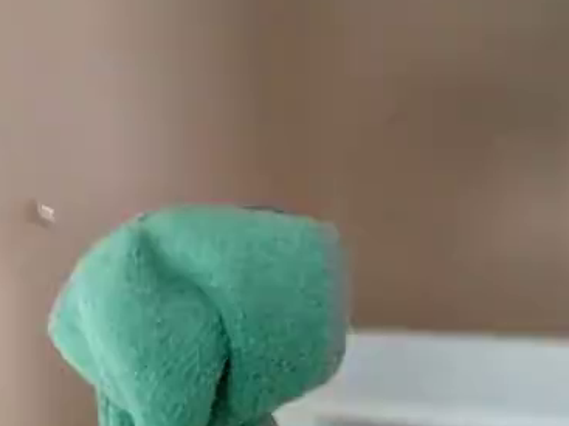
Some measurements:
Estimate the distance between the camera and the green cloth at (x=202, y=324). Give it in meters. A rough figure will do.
The camera is 0.13 m from the green cloth at (x=202, y=324).
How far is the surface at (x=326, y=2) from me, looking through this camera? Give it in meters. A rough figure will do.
About 0.31 m from the camera.
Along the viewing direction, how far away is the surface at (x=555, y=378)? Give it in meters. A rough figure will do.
0.31 m, roughly.
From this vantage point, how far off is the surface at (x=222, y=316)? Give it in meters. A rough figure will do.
Depth: 0.13 m.
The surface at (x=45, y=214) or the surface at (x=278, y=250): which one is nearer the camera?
Pretty sure it's the surface at (x=278, y=250).
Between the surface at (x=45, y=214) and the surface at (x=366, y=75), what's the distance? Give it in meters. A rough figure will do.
Looks like 0.21 m.
